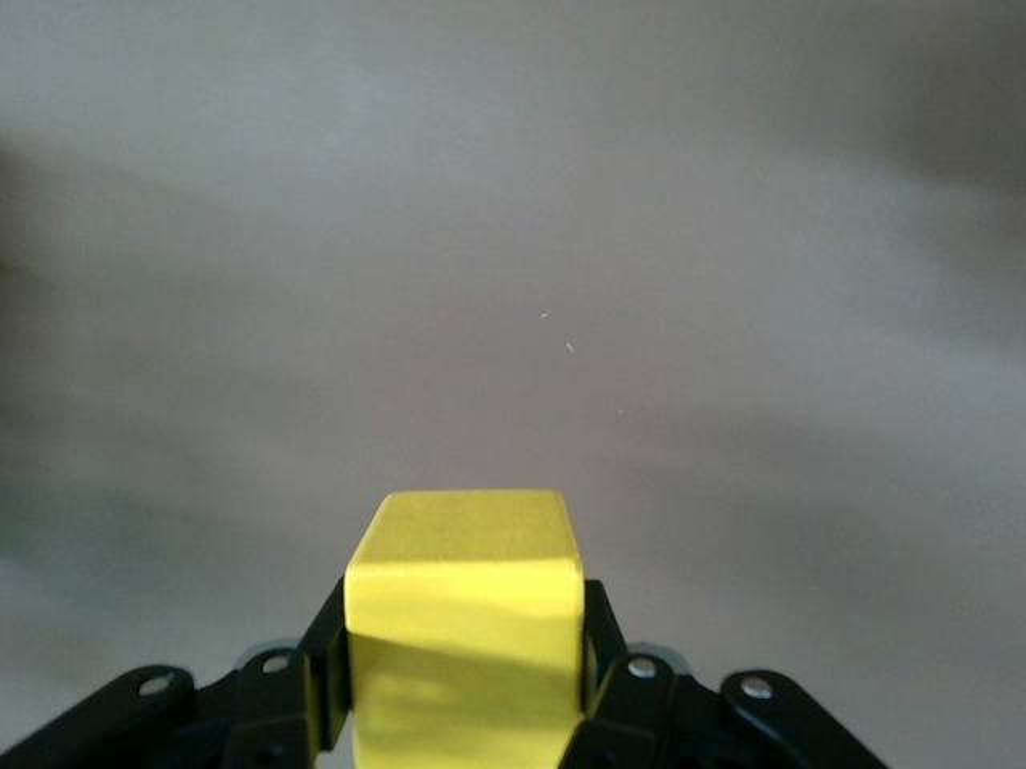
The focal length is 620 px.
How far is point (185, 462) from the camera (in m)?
0.515
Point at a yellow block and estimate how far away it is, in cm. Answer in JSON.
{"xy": [465, 580], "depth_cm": 12.6}
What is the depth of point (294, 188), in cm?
45.4
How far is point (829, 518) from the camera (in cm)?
46.4
